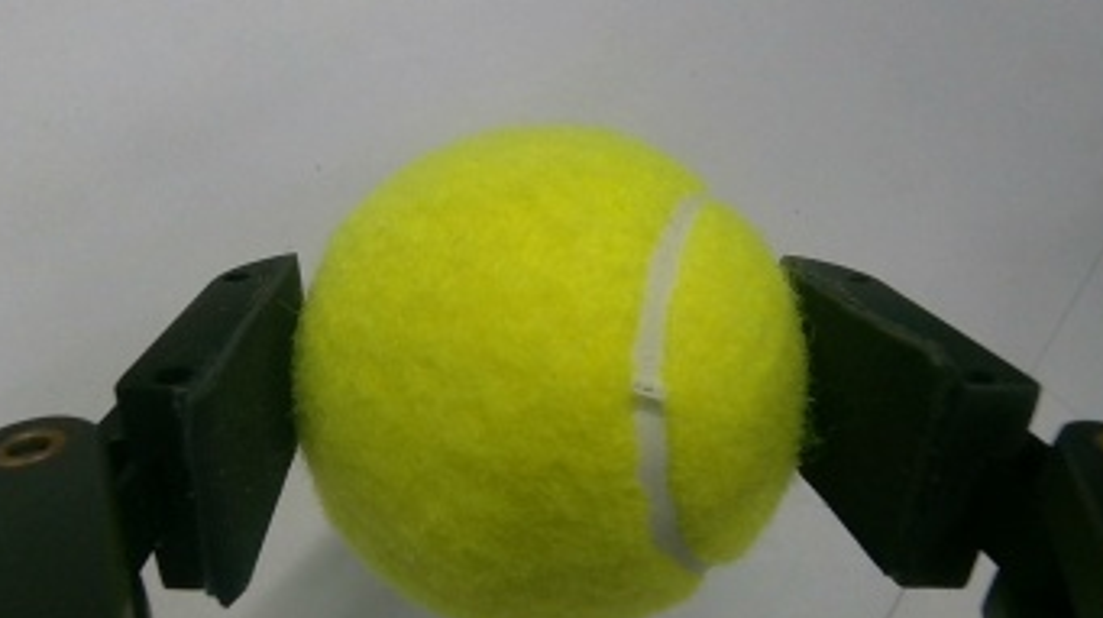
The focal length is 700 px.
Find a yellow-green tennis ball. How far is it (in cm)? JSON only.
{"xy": [551, 347], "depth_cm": 7.7}
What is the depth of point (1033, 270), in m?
0.22
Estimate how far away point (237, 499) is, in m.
0.08
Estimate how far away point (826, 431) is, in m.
0.10
